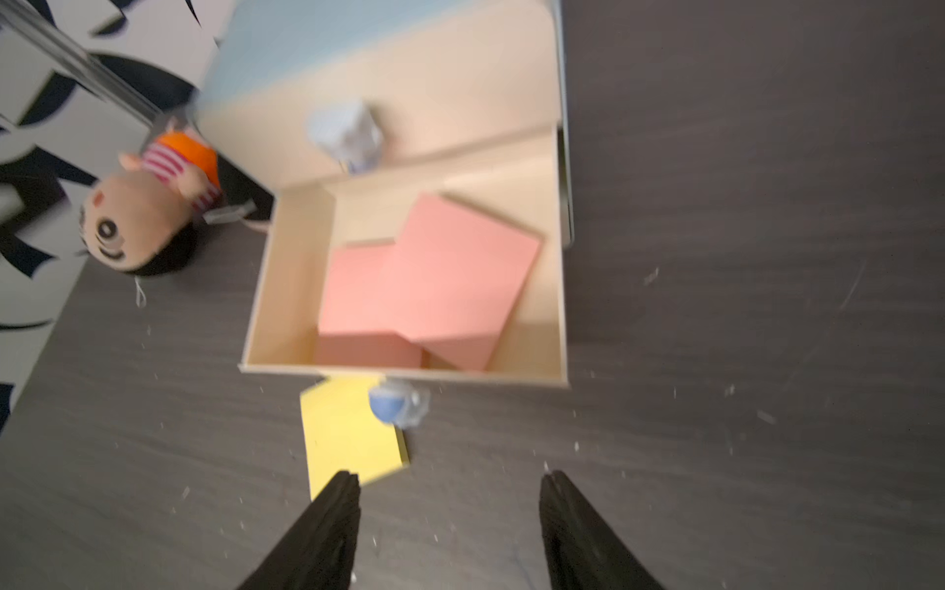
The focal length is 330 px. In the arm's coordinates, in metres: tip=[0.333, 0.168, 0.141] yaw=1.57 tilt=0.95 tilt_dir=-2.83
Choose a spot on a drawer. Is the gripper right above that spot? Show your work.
Drawer: at (500, 177)
Going straight down, the gripper lands at: (539, 472)
Gap right in the image ≈ 0.007 m (as if seen from straight overhead; perspective puts the point's pixel left of the landing spot)
Gap up in the image ≈ 0.139 m
Image right, in the arm's axes = (cos(yaw), sin(yaw)) = (cos(1.57), sin(1.57)) = (0.001, 1.000)
Image up, in the arm's axes = (-sin(yaw), cos(yaw)) = (-1.000, 0.001)
Move = gap right · image right + gap up · image up = 0.007 · (0.001, 1.000) + 0.139 · (-1.000, 0.001) = (-0.139, 0.007) m
Target = tip + move = (0.333, 0.168) + (-0.139, 0.007) = (0.194, 0.175) m
Length of the move = √((-0.139)² + 0.007²) = 0.139 m
Lined up (within 0.02 m)? 0.139 ≥ 0.02, so no
